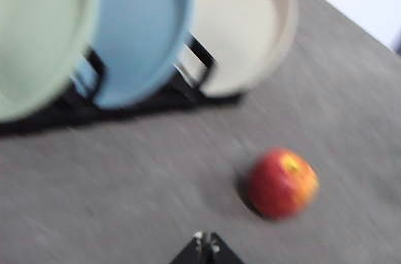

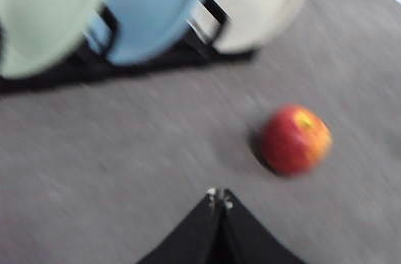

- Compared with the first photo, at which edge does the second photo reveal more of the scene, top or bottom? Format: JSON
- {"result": "bottom"}
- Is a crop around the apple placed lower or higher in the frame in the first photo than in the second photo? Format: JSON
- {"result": "lower"}
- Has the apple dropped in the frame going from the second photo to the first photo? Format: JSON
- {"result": "yes"}
